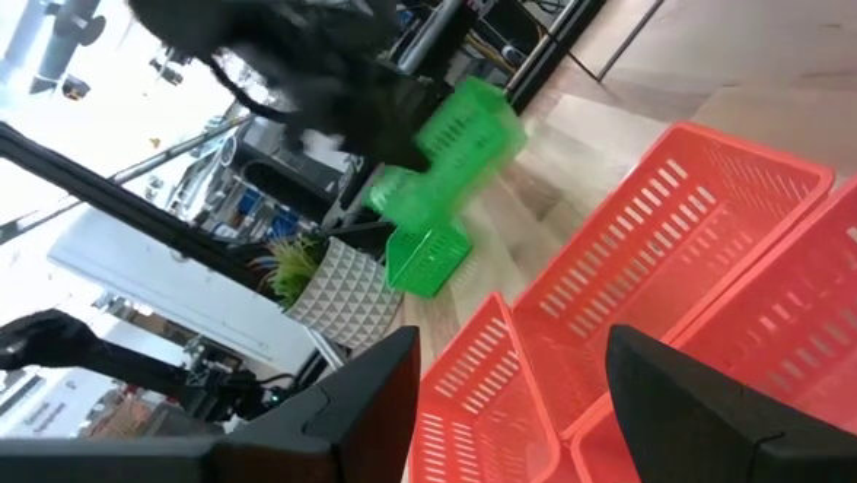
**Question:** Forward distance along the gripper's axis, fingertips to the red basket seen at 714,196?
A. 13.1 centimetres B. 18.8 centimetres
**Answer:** B

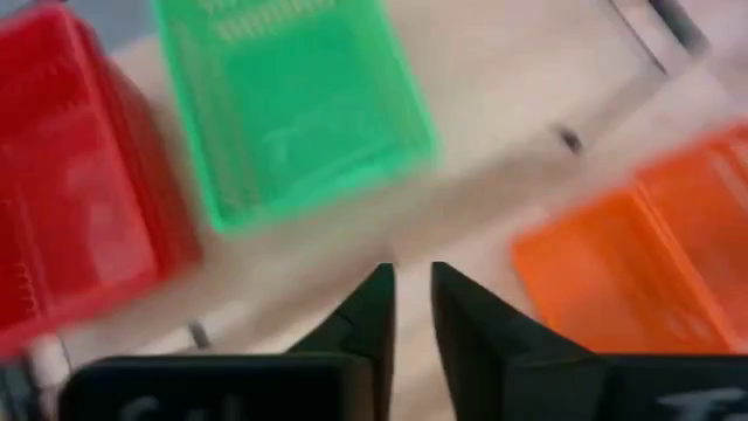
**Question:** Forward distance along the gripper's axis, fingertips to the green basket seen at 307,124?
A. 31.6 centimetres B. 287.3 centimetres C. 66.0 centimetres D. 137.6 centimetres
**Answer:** A

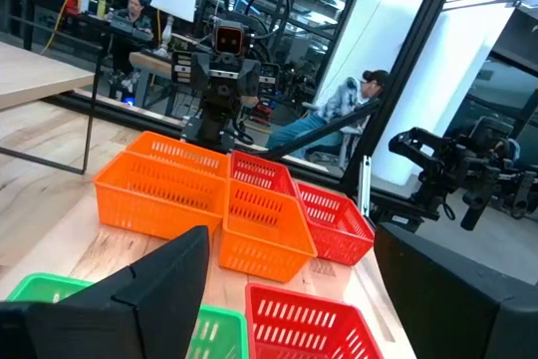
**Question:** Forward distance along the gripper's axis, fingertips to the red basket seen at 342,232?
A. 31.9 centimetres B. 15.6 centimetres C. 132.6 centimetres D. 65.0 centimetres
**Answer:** A

